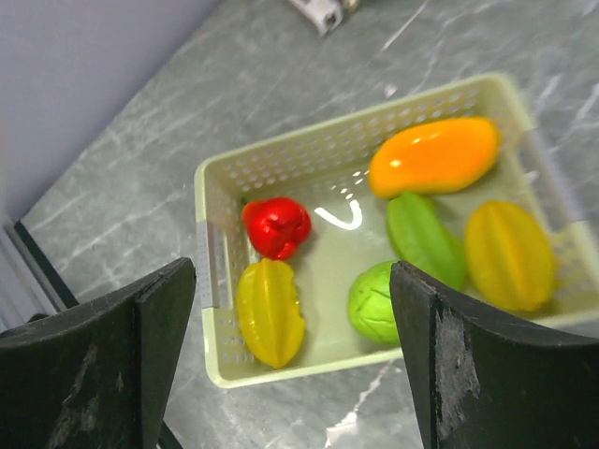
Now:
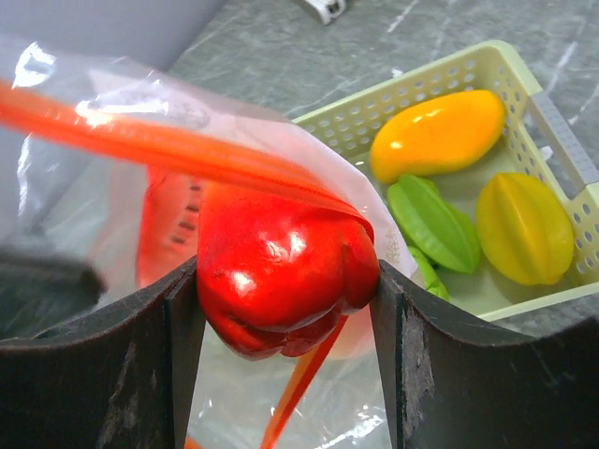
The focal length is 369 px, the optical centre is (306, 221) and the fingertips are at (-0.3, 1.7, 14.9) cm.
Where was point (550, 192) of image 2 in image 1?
[535, 223]
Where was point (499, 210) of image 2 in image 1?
[486, 235]
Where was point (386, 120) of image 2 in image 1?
[386, 137]
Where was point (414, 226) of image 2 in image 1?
[407, 243]
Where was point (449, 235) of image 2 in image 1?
[439, 255]
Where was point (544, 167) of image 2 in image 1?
[532, 199]
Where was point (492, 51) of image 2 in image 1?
[493, 83]
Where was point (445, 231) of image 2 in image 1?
[436, 251]
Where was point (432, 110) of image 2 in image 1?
[432, 134]
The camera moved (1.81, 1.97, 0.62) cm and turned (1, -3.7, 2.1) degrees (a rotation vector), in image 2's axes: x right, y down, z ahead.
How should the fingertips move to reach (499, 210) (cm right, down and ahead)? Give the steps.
In image 1: (486, 235)
Lens distortion: small
Without the rotation = (486, 235) rotated by (-1, 3.7, -2.1) degrees = (517, 235)
Shift in y = 235 − 210 = 25 px
Pixels from centre = 235 − 221 = 14 px
Depth = (focal length × move down − pixels from centre × move ahead) ÷ shift = (369 × 1.97 − 14 × 0.62) ÷ 25 = (726.93 − 8.68) ÷ 25 = 718.25 ÷ 25 = 28.7 cm
Right of the camera = (x − centre x) × depth ÷ focal length = (499 − 306) × 28.7 ÷ 369 = 15.0 cm
Down from the camera = (y − centre y) × depth ÷ focal length = (210 − 221) × 28.7 ÷ 369 = -0.9 cm
Offset = (right, down, depth) − fingertips = (15.0, -0.9, 28.7) − (-0.3, 1.7, 14.9) = (15.3, -2.6, 13.8) cm
Is that point where the fingertips would close? no
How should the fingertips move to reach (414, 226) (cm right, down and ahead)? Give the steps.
In image 1: (407, 243)
Lens distortion: small
Without the rotation = (407, 243) rotated by (-1, 3.7, -2.1) degrees = (434, 246)
Shift in x = 434 − 414 = 20 px
Pixels from centre = 434 − 306 = 128 px
Depth = (focal length × move right − pixels from centre × move ahead) ÷ shift = (369 × 1.81 − 128 × 0.62) ÷ 20 = (667.89 − 79.36) ÷ 20 = 588.53 ÷ 20 = 29.4 cm
Right of the camera = (x − centre x) × depth ÷ focal length = (414 − 306) × 29.4 ÷ 369 = 8.6 cm
Down from the camera = (y − centre y) × depth ÷ focal length = (226 − 221) × 29.4 ÷ 369 = 0.4 cm
Offset = (right, down, depth) − fingertips = (8.6, 0.4, 29.4) − (-0.3, 1.7, 14.9) = (8.9, -1.3, 14.5) cm
Is that point where the fingertips would close? no
